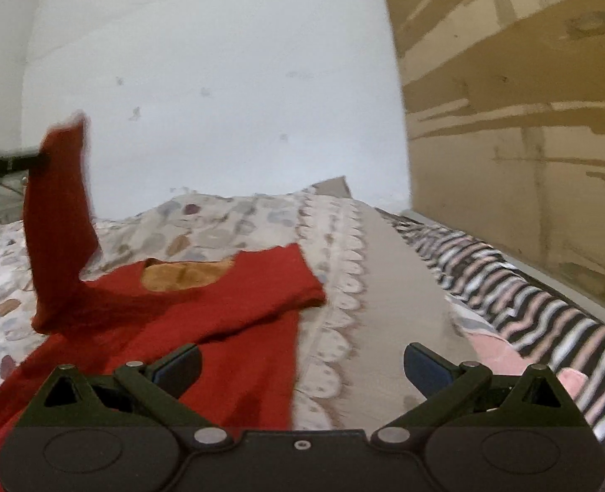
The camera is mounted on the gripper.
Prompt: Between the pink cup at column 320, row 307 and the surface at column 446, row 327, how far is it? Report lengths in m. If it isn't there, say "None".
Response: None

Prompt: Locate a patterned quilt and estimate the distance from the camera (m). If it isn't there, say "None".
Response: column 224, row 228, 0.657m

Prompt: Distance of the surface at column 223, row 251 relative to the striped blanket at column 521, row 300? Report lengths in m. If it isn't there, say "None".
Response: Close to 0.504m.

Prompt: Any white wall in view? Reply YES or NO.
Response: YES

